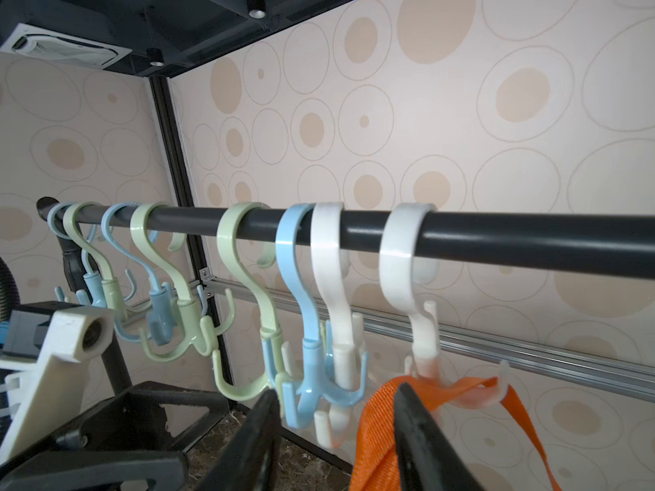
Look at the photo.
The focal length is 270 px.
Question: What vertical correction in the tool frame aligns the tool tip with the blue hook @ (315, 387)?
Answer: 5.2 cm down

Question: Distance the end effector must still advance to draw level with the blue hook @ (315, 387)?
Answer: 4.4 cm

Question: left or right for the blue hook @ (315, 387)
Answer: left

